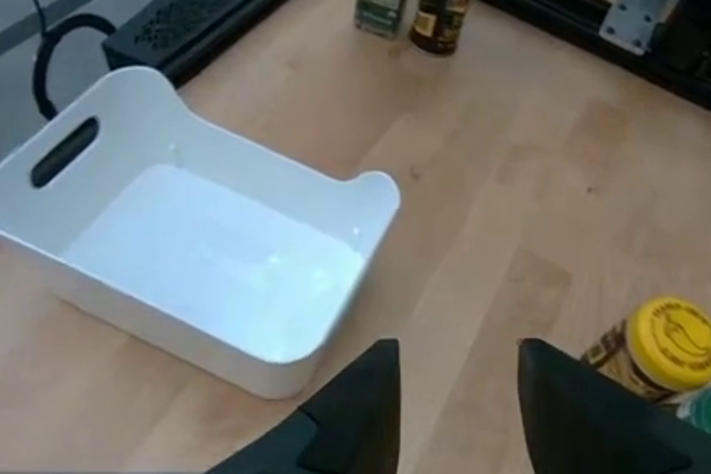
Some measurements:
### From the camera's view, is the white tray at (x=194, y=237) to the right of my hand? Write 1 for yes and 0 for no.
0

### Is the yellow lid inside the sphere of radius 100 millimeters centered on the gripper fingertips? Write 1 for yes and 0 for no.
0

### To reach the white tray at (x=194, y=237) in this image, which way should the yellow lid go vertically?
up

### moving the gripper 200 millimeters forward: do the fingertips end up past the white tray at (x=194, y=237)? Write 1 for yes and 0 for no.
0

